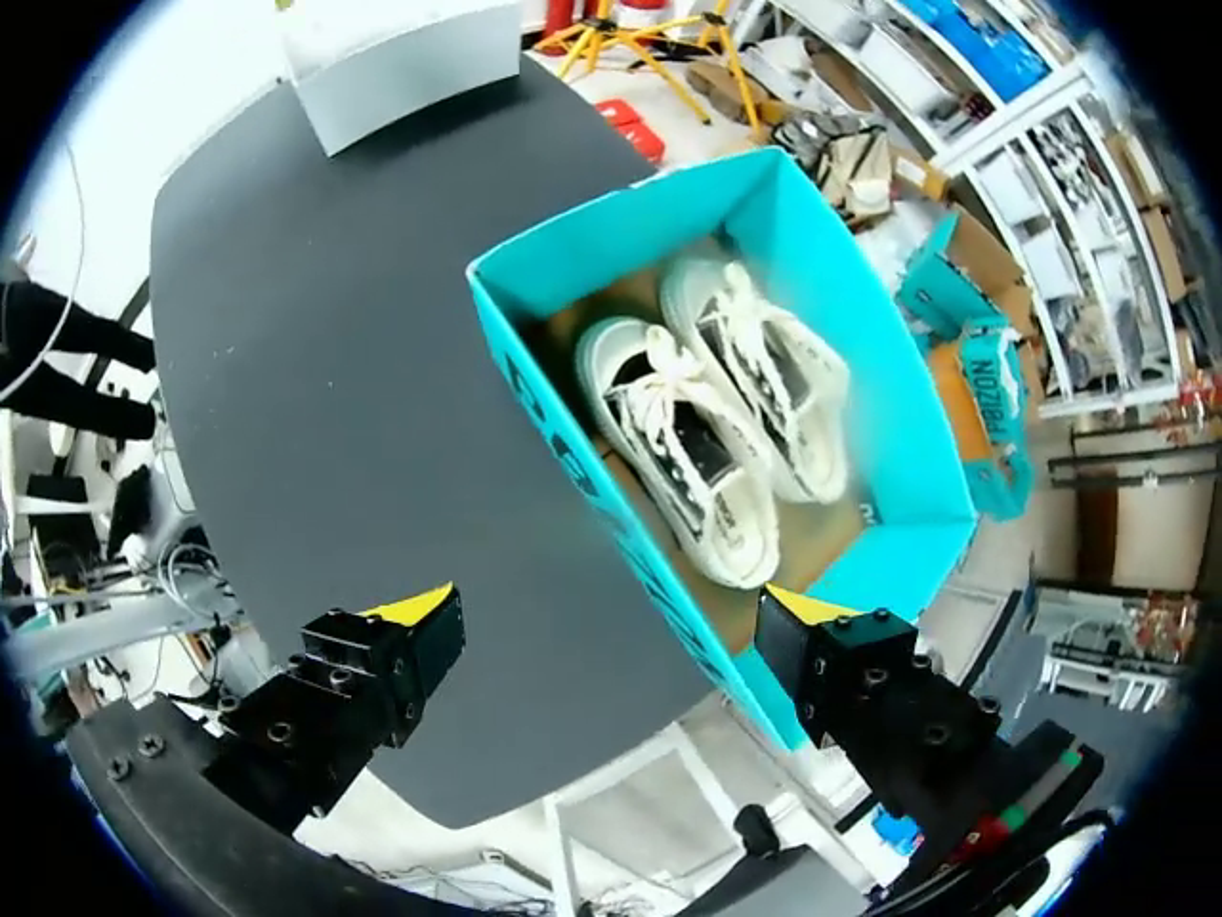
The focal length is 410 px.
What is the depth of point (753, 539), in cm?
35.0
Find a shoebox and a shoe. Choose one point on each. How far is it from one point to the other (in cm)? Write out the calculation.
Shoebox: pixel (545, 281), depth ~ 27.8 cm
Shoe: pixel (697, 453), depth ~ 29.7 cm
Gap in the image plane ~ 17.1 cm
Depth gap = 29.7 - 27.8 = 1.9 cm
Distance = sqrt(gap in the image plane**2 + depth gap**2) = sqrt(17.1**2 + 1.9**2) = 17.2 cm
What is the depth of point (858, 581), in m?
0.348
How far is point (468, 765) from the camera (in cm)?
31.6
